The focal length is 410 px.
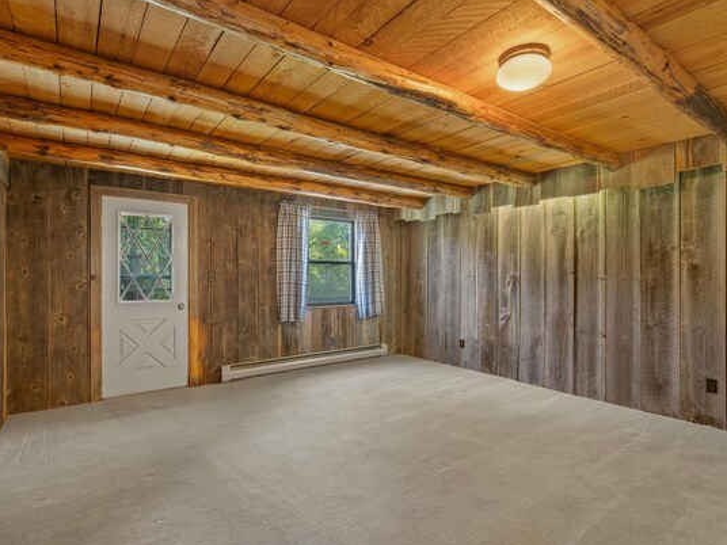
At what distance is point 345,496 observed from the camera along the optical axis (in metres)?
2.22

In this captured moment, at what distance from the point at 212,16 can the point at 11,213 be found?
323 centimetres

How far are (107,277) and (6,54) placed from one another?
2561 mm

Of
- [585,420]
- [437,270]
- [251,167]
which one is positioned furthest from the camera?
[437,270]

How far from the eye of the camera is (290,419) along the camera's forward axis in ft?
11.1

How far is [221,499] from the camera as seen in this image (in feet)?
7.16

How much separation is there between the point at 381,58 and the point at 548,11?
2.54 ft

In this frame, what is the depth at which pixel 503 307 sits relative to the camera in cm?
482

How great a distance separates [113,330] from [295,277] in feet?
6.54

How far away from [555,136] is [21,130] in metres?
3.99

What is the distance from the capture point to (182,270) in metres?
4.35

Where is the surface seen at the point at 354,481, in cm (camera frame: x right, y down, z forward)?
(-5, 122, 239)

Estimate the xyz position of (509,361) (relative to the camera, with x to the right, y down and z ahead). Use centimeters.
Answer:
(169, 103, 476)

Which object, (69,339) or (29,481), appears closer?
(29,481)

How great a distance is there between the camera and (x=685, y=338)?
3432 mm

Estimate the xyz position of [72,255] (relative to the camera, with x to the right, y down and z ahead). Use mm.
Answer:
(-2741, -161, 3789)

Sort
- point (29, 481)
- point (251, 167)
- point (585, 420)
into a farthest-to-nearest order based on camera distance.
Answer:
1. point (251, 167)
2. point (585, 420)
3. point (29, 481)

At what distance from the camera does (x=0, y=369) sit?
326 cm

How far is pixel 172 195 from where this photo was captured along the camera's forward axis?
4.27m

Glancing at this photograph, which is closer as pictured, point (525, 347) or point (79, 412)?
point (79, 412)

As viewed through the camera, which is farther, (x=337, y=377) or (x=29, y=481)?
(x=337, y=377)

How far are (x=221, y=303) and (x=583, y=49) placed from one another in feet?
13.2

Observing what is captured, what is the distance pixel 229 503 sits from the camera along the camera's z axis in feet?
7.04
